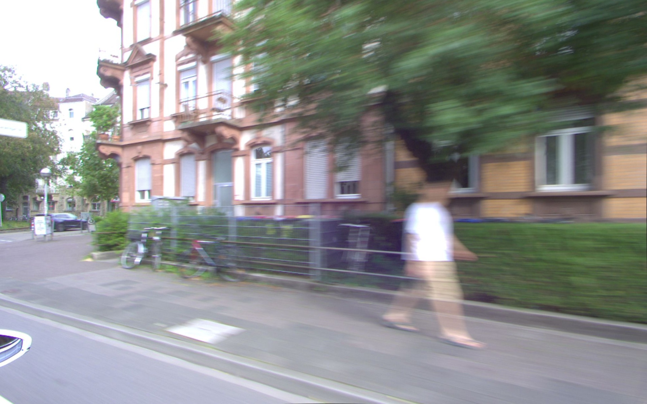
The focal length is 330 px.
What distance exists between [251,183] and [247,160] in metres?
0.86

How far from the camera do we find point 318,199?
11169 millimetres

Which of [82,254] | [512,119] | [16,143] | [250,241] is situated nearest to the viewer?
[512,119]

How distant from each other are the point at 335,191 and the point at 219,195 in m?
5.55

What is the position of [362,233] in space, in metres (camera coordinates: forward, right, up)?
(6.89, 0.80, -0.51)

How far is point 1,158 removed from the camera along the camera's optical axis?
82.4 ft

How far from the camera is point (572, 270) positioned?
12.5 feet

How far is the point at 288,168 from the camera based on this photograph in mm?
11654

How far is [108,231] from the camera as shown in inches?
416

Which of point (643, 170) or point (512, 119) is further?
point (643, 170)

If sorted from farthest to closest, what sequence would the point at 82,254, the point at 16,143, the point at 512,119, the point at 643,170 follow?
the point at 16,143, the point at 82,254, the point at 643,170, the point at 512,119

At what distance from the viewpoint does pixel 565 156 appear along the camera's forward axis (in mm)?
8191

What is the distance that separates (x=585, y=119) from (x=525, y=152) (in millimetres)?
6941

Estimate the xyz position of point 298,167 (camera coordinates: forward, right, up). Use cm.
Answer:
(1145, -87, 136)

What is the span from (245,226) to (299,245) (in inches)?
60.5

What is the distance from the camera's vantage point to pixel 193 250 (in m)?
6.83

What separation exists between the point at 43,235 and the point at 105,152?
8.35 metres

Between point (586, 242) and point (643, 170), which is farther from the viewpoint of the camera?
point (643, 170)

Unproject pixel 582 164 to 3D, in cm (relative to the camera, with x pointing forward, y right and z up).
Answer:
(830, 649, 105)

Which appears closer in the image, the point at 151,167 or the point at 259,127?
the point at 259,127

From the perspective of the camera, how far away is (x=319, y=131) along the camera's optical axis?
5.98 meters

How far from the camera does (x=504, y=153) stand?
3.12m

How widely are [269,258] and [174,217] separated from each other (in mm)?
3050
